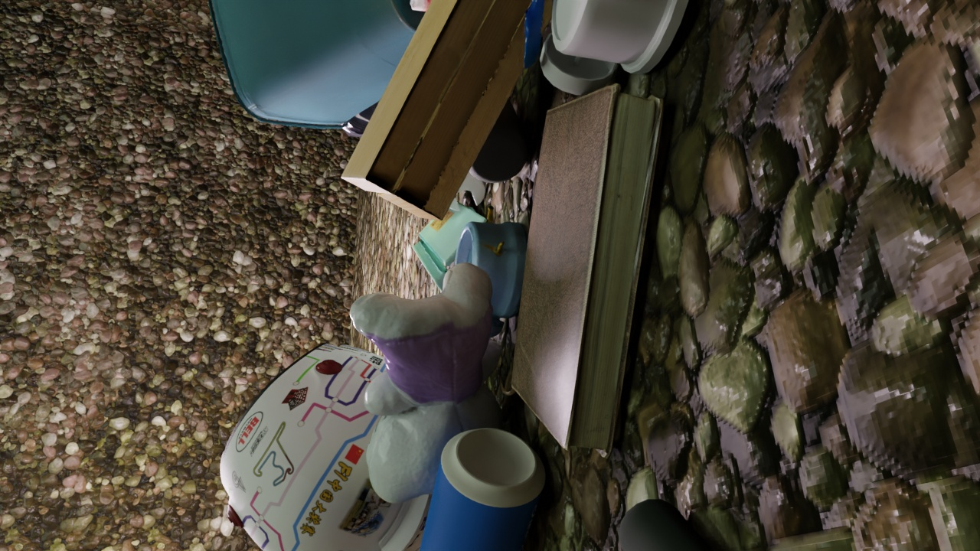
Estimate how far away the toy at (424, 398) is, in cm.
58.4
